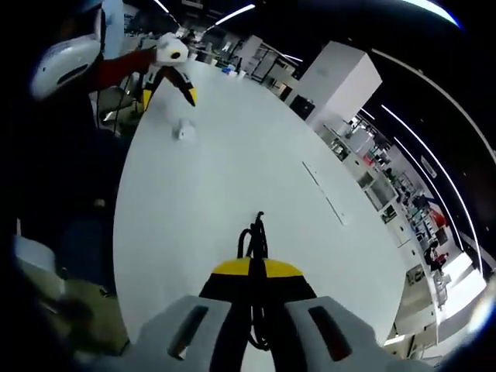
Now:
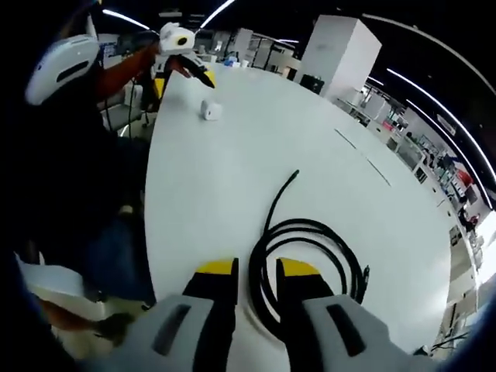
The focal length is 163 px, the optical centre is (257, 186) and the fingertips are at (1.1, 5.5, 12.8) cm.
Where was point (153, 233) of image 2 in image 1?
[120, 232]
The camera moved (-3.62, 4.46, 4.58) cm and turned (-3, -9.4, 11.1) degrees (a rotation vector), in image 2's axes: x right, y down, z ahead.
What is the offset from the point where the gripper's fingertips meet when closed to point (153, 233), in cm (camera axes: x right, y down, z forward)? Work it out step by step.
Same point in image 1: (120, 232)
Lens distortion: too large to triangulate
Estimated depth ≈ 13.5 cm
Right of the camera ≈ -10.4 cm
Down from the camera ≈ 4.8 cm
Offset = (right, down, depth) - fingertips = (-10.4, 4.8, 13.5) - (1.1, 5.5, 12.8) = (-11.5, -0.7, 0.7) cm
Is that point where the fingertips would close? no
